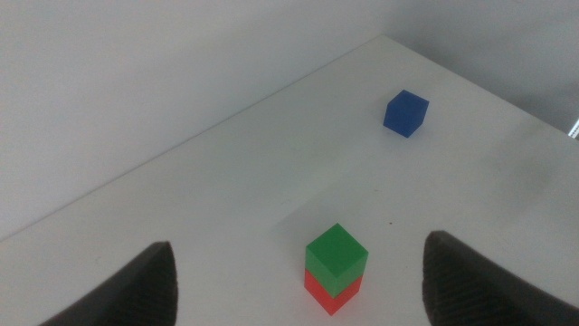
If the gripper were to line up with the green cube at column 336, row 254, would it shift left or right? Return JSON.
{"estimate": "right"}
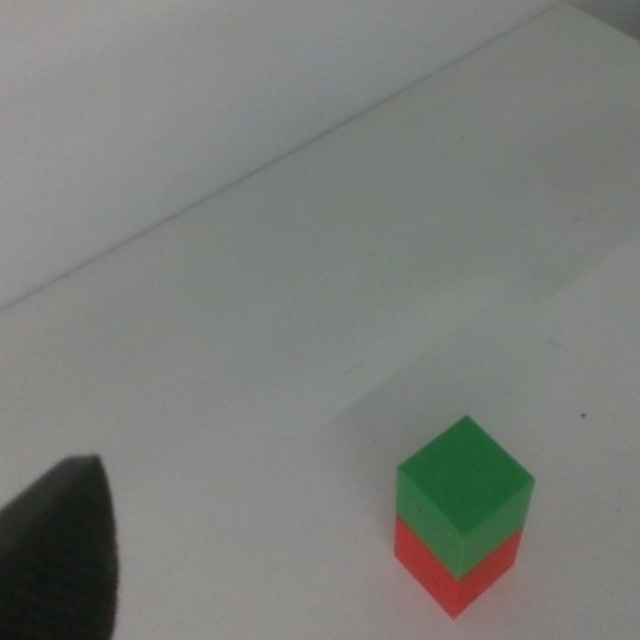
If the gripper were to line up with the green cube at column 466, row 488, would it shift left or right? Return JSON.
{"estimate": "right"}
